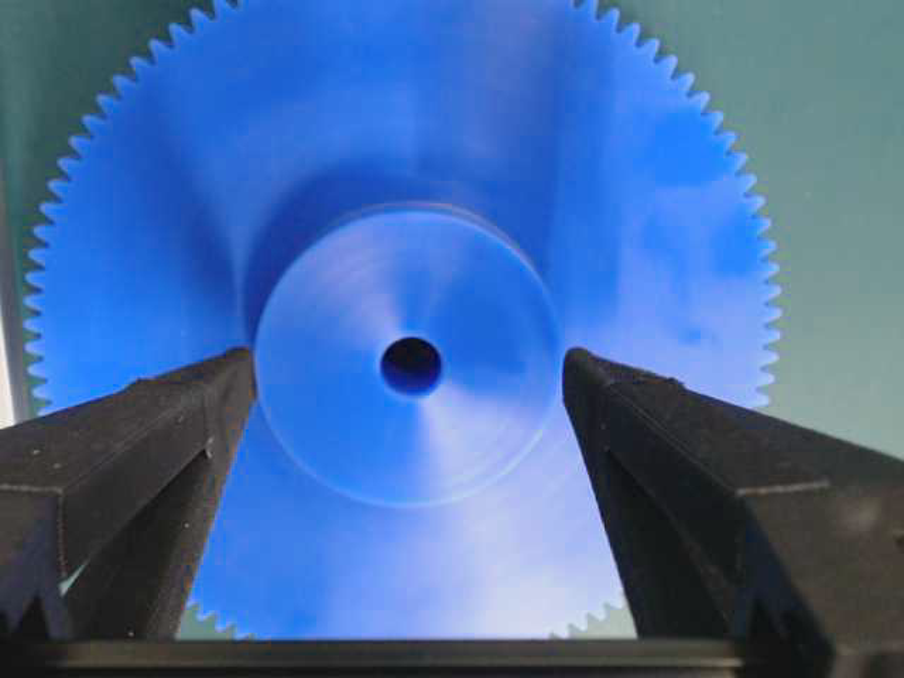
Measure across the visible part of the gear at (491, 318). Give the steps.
Actual size ≈ 15.0 cm
Edges: (36, 318), (773, 318)
Size in pixels = 773 − 36 = 737 px
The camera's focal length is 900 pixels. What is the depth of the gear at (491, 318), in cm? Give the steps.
Distance from the camera = focal length × actual size ÷ size in pixels = 900 × 15.0 ÷ 737 = 18.3 cm
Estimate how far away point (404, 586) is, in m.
0.198
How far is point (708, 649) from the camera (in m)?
0.084
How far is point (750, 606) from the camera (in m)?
0.090
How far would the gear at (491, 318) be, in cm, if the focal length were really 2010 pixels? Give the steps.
Distance from the camera = focal length × actual size ÷ size in pixels = 2010 × 15.0 ÷ 737 = 40.9 cm
